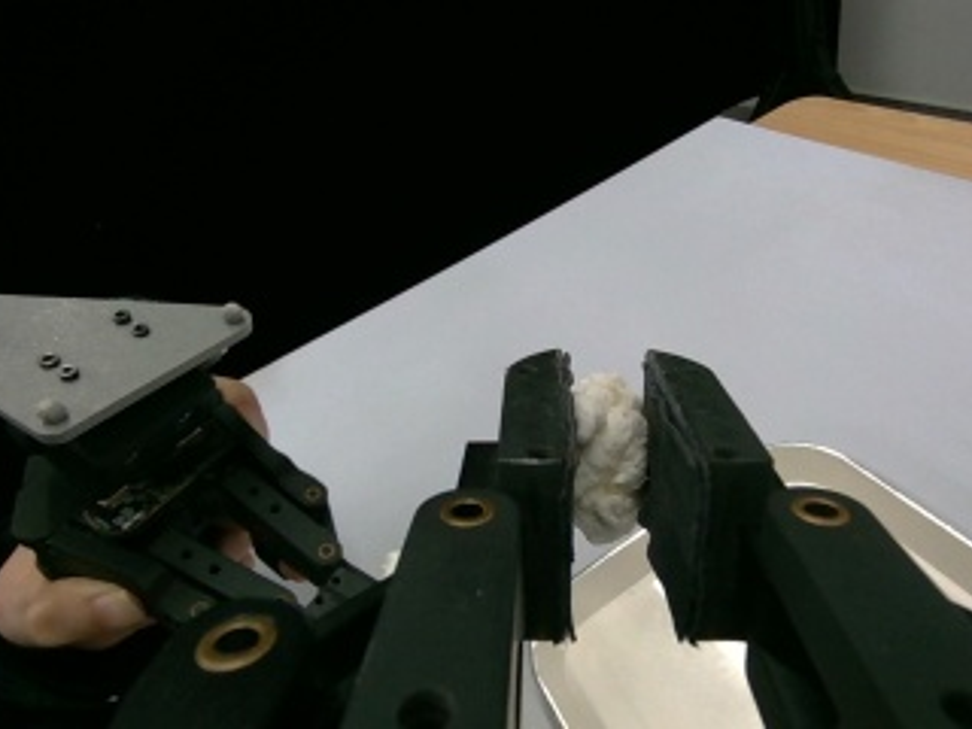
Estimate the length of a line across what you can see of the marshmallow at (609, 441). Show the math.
True size ≈ 2.5 cm
Edges: (608, 374), (612, 541)
Apparent size = √((612 - 608)² + (541 - 374)²) = 167 px
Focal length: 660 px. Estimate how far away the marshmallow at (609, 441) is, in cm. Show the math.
Depth = focal length × true size / apparent size = 660 × 2.5 / 167 = 9.9 cm
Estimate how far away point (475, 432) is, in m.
0.381
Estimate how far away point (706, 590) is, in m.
0.078
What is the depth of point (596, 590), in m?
0.272
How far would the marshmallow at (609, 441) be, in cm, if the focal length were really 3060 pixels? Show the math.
Depth = focal length × true size / apparent size = 3060 × 2.5 / 167 = 45.8 cm
